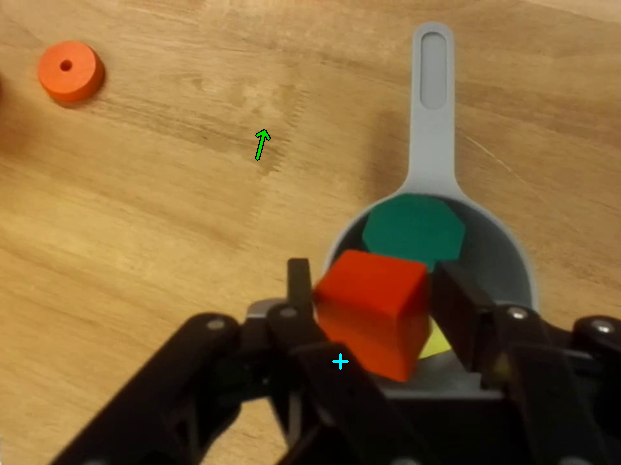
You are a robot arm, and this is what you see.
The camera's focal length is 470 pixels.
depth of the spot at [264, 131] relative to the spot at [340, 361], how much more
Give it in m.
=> Looks like 0.176 m.
